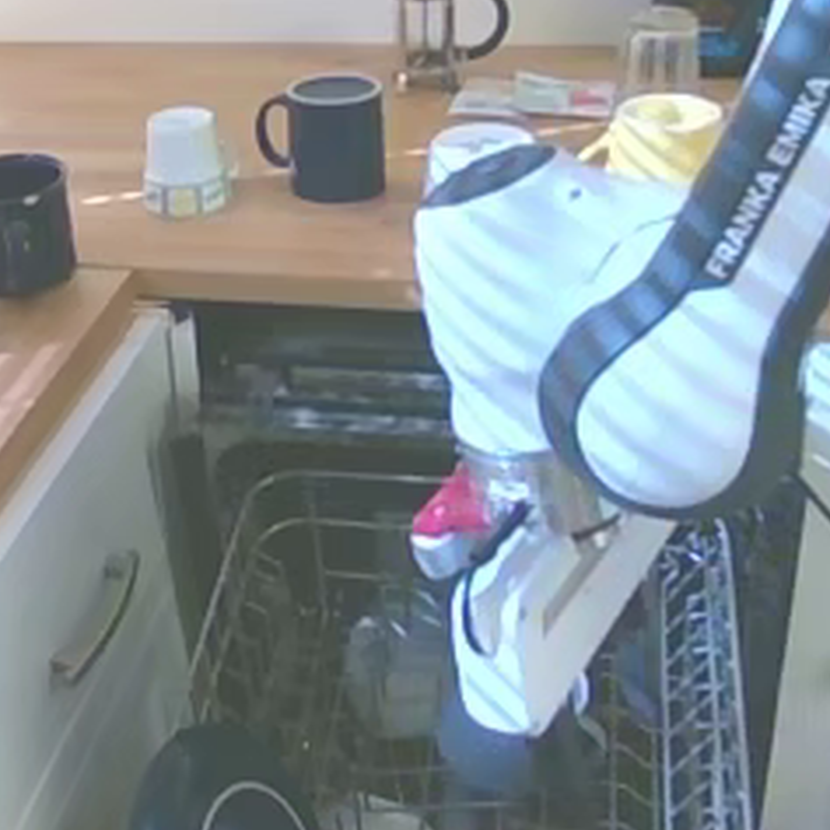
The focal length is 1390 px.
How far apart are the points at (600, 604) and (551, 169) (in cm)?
23.2
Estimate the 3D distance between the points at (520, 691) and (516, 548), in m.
0.066
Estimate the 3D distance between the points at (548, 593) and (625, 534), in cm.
8.7
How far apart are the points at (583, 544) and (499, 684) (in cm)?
8.3
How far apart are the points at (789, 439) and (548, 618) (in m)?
0.185
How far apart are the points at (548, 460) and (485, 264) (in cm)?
10.3
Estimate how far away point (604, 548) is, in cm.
71.7
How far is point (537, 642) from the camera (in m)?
0.657
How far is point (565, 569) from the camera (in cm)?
68.0
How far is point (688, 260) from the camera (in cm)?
51.9
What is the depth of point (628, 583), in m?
0.732
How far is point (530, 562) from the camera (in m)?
0.663
